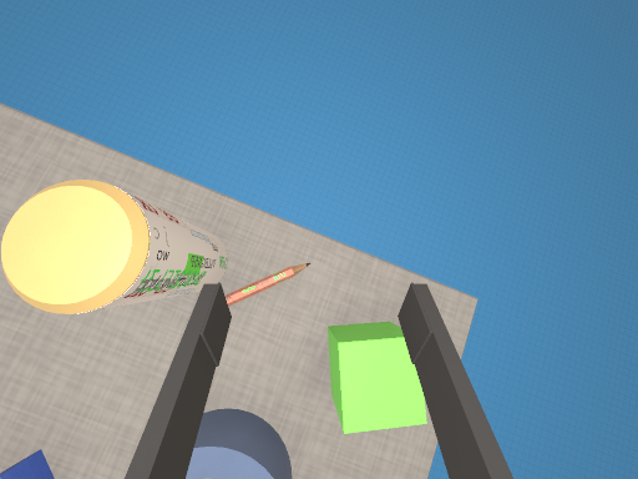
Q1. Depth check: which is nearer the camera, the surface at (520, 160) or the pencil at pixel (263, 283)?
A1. Looks like the pencil at pixel (263, 283).

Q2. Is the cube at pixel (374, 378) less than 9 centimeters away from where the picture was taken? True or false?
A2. False

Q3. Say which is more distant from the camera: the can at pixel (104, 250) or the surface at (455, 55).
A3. That's the surface at (455, 55).

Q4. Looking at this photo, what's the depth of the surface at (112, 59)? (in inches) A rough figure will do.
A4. It's roughly 34 inches from the lens.

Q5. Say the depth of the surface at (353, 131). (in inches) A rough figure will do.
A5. Approximately 36 inches.

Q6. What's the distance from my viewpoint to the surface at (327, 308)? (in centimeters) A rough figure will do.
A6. Its depth is about 23 centimeters.

